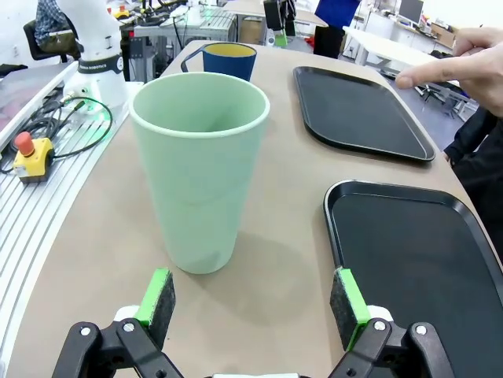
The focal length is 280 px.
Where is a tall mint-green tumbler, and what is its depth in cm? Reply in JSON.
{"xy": [200, 179], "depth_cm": 16.2}
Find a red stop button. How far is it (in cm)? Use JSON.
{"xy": [26, 145], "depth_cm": 42.9}
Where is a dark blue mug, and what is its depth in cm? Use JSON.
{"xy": [222, 60], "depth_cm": 35.2}
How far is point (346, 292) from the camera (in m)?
0.11
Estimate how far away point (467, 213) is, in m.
0.35
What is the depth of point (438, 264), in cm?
29.1
